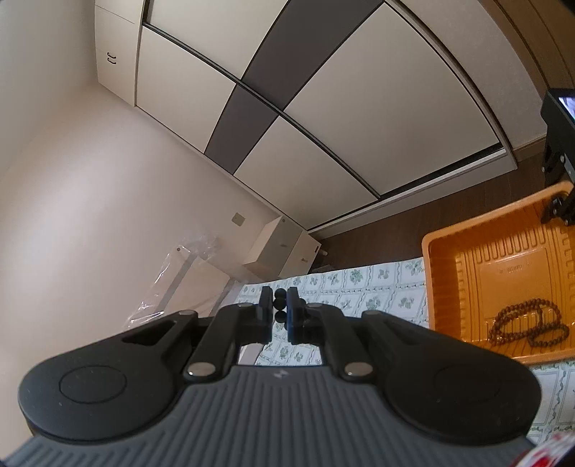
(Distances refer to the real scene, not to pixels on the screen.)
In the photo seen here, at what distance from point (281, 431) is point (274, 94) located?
151.6 centimetres

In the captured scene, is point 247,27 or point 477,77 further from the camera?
point 247,27

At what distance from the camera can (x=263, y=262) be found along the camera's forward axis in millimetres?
1840

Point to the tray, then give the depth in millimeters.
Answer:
[429,276], 378 millimeters

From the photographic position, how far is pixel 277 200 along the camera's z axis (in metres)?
2.195

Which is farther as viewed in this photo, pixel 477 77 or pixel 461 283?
pixel 477 77

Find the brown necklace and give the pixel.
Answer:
[528,325]

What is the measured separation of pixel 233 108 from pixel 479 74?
1377 mm

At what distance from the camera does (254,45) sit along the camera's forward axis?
1116 millimetres

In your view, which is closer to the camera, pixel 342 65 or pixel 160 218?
pixel 342 65

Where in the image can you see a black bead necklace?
[280,305]

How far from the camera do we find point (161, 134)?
6.659 ft

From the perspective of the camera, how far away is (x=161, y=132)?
80.14 inches

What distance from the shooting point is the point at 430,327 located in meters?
0.349

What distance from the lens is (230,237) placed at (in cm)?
210.6

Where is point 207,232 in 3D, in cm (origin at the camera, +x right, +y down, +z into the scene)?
(-56.6, 3.5, 202.9)

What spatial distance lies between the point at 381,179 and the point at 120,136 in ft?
6.683

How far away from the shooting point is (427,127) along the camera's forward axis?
42.67 inches

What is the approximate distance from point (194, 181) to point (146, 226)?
0.537 metres

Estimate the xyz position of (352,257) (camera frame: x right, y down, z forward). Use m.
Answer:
(0.488, 0.202, 1.778)
